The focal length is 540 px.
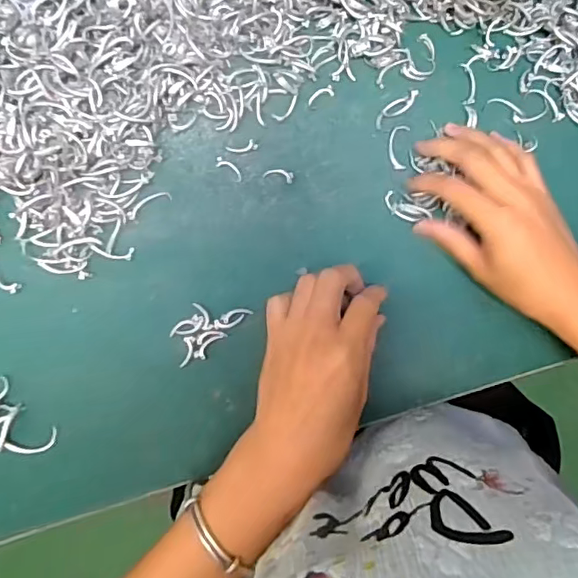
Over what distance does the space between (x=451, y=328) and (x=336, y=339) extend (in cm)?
10.7

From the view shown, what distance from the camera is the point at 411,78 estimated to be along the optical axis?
0.36 m

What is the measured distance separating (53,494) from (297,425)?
16.1cm

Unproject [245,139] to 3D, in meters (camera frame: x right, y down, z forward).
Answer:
(-0.028, -0.104, 0.365)

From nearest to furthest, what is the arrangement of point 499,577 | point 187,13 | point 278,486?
point 499,577
point 278,486
point 187,13

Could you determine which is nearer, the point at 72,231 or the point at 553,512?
the point at 553,512

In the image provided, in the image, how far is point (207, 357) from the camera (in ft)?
1.19

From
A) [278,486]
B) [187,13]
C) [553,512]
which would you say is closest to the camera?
[553,512]

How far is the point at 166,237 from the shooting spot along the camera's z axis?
0.36m

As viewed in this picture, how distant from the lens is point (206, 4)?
1.147 ft

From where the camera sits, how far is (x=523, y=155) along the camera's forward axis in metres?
0.34

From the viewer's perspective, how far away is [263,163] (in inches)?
14.40

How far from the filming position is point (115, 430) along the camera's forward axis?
362mm

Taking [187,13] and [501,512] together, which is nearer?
[501,512]

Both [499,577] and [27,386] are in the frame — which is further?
[27,386]

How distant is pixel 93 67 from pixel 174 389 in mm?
213

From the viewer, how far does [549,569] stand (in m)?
0.20

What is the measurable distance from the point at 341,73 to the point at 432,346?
0.20 m

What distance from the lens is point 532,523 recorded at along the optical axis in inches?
8.78

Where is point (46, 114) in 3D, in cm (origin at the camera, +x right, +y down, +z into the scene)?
(-15.0, -11.2, 34.9)

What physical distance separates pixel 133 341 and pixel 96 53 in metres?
0.19

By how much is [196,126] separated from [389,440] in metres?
0.24

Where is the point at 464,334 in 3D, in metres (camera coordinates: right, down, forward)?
(0.124, 0.030, 0.365)
